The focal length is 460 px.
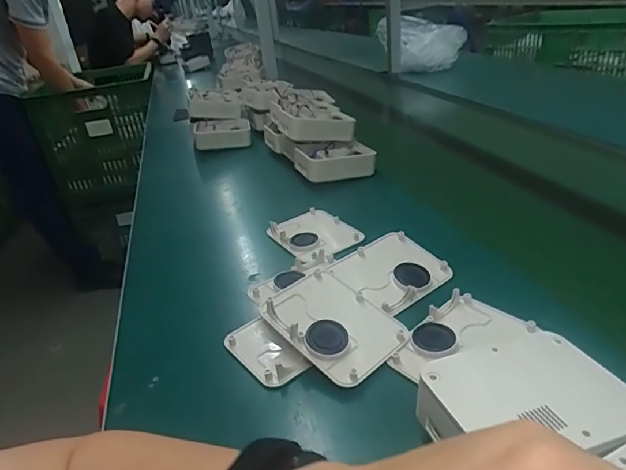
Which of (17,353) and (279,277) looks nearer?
(279,277)

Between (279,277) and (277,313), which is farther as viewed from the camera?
(279,277)

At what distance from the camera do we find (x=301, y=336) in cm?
42.3

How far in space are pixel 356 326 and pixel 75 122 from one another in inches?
67.49

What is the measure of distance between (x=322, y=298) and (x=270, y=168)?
1.782 ft

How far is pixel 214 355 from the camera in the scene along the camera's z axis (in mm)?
470

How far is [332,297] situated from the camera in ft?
1.566

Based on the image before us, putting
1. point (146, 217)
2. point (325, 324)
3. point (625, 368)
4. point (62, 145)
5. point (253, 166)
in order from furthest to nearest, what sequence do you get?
1. point (62, 145)
2. point (253, 166)
3. point (146, 217)
4. point (625, 368)
5. point (325, 324)

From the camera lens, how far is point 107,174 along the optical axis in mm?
1945

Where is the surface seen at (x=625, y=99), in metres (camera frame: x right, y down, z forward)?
(1.193, -0.519, 1.759)

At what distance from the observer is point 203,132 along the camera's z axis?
1058 millimetres

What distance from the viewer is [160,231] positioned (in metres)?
0.707

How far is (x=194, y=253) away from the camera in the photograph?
649 millimetres

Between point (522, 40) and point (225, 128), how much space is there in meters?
1.570

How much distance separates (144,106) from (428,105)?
3.627 ft

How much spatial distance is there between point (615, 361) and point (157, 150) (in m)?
1.044

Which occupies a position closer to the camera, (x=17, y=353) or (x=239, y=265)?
(x=239, y=265)

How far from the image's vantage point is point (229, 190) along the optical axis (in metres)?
0.851

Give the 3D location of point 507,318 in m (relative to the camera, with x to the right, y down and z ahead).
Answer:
(0.192, 0.083, 0.456)

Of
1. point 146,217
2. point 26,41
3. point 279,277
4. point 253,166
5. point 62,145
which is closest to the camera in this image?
point 279,277

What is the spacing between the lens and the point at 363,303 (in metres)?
0.473

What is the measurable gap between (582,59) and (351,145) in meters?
1.524

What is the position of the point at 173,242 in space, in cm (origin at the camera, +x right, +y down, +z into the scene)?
(-20.7, 1.1, 68.1)
